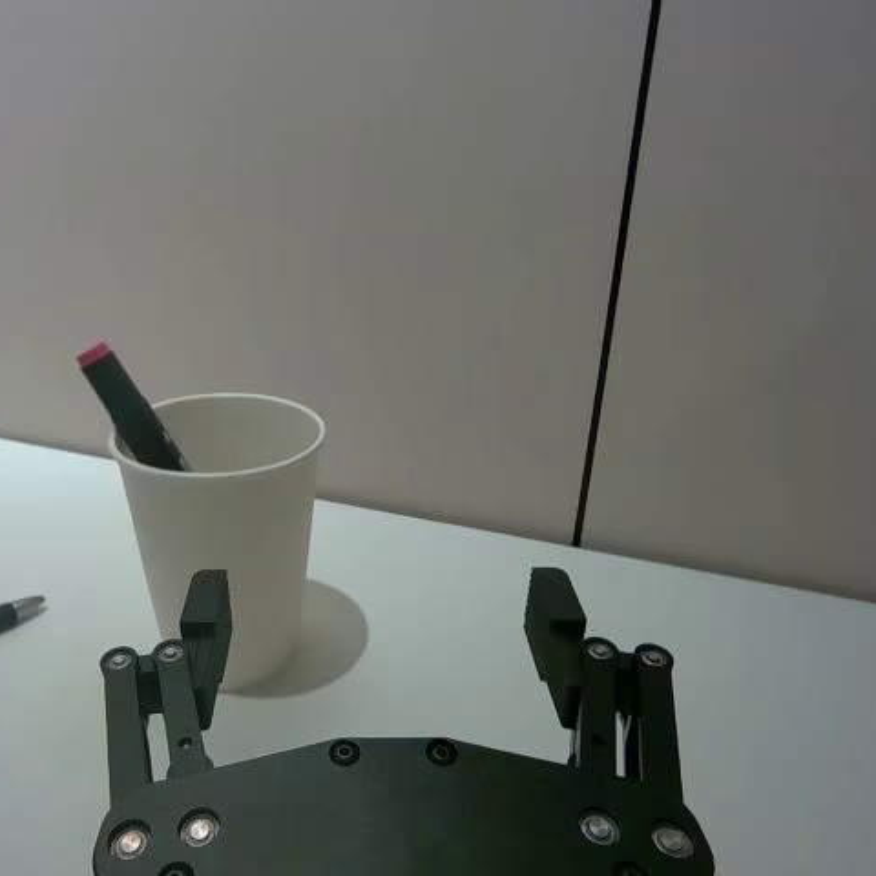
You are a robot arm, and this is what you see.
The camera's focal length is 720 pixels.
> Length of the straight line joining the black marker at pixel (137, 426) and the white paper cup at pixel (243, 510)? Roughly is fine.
about 62 mm
